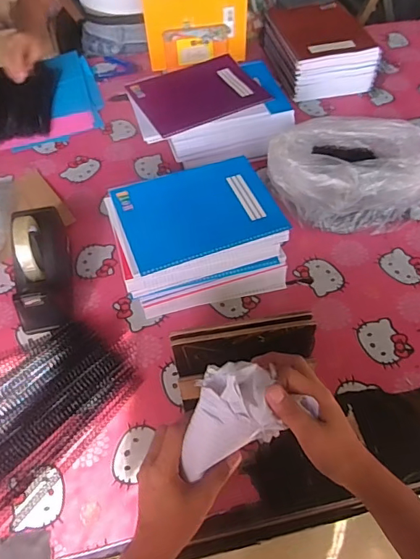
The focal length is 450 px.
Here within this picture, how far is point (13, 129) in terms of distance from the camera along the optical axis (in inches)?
43.53

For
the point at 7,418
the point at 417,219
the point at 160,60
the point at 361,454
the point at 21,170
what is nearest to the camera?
the point at 361,454

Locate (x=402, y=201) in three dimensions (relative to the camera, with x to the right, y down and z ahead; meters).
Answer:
(0.366, -0.148, 0.856)

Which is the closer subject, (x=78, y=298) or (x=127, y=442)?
(x=127, y=442)

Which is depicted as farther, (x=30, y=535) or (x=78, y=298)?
(x=78, y=298)

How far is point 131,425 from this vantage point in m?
0.670

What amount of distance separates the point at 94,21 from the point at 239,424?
129.3cm

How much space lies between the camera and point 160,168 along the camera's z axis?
3.375ft

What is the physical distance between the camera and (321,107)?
1154 millimetres

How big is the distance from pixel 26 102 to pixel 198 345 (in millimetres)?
846

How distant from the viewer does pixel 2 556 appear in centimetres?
57.5

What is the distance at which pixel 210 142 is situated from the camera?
3.012 feet

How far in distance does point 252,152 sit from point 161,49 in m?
0.474

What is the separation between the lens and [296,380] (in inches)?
17.37

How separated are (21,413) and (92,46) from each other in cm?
112.8

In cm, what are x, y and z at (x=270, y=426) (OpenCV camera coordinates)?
(5.6, 13.6, 41.4)

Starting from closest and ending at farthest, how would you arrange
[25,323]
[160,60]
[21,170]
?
1. [25,323]
2. [21,170]
3. [160,60]

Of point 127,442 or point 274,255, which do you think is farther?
point 274,255

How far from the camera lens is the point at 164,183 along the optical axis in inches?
32.05

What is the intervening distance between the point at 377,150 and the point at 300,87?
30.3cm

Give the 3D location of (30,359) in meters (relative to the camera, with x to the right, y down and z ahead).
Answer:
(-0.280, 0.126, 0.722)

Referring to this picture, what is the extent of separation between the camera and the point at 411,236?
87.5cm

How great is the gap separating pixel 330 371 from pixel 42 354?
452 millimetres
